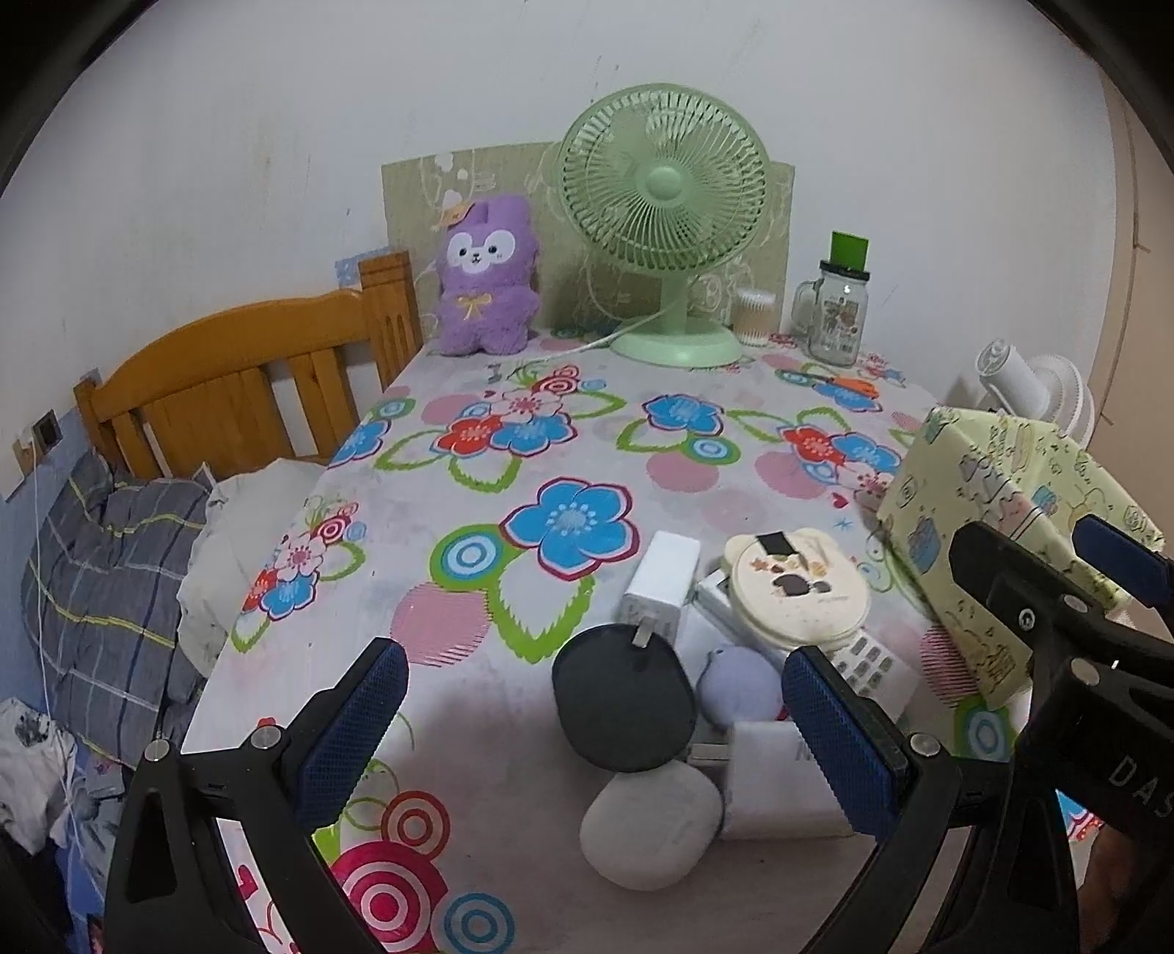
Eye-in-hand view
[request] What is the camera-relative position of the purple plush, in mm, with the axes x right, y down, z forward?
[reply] (-130, -283, 486)
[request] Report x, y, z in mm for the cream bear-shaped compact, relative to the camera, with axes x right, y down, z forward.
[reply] (98, 36, 198)
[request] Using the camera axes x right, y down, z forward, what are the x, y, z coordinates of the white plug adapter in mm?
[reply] (31, 30, 197)
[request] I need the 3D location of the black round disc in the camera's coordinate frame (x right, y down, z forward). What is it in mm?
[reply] (13, 77, 169)
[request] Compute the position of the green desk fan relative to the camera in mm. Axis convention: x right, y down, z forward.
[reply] (70, -280, 364)
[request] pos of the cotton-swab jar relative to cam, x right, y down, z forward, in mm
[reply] (227, -271, 551)
